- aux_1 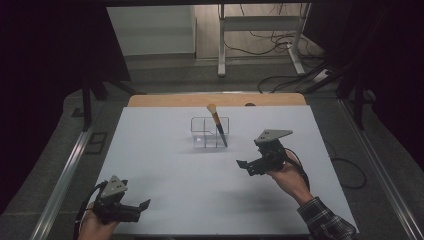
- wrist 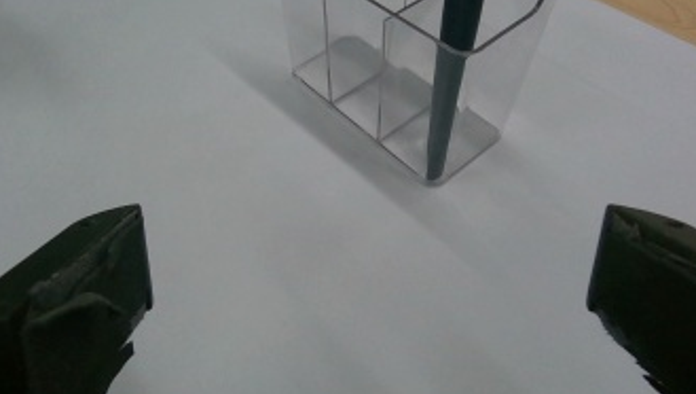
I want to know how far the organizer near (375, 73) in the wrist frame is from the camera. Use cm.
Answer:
22.2 centimetres.
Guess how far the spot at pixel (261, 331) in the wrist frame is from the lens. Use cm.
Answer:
20.2 centimetres.
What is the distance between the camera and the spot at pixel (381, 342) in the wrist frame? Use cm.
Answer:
20.0 centimetres.
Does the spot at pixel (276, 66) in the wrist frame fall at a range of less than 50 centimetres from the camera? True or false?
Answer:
True.
